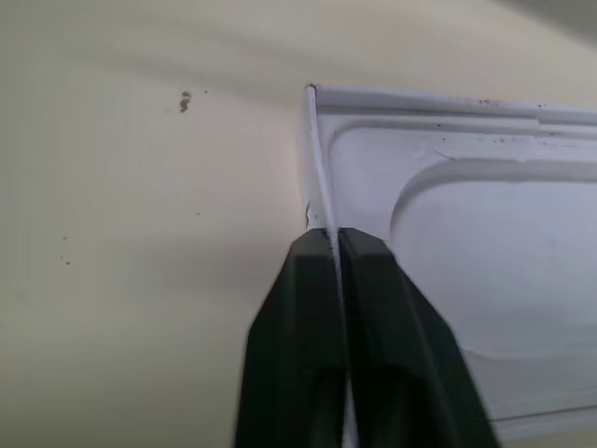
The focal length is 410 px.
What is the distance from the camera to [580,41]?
188 millimetres

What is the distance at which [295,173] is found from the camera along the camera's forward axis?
4.55 inches

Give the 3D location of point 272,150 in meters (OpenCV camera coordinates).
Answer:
(-0.008, -0.021, 0.119)

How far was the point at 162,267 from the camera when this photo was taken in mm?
102

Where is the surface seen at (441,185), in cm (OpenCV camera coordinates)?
(4.3, -1.2, 12.2)

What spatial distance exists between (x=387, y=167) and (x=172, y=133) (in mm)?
64

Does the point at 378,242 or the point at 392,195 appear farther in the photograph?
the point at 392,195

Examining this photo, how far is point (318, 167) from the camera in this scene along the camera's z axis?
10.5 cm

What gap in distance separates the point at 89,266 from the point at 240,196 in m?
0.042

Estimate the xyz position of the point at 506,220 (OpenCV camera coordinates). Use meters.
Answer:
(0.064, -0.001, 0.124)

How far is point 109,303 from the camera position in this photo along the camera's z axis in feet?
0.319

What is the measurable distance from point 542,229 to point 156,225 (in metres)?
0.115

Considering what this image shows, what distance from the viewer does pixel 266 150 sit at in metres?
0.119

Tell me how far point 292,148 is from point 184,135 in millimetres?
33

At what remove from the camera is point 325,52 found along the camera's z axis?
0.456 ft

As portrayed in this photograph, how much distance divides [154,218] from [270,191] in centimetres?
3.2

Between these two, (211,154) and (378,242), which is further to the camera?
(211,154)

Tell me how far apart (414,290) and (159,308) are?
60 mm

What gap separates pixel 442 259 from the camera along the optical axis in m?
0.114

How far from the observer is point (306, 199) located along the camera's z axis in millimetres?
112

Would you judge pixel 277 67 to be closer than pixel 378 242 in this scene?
No
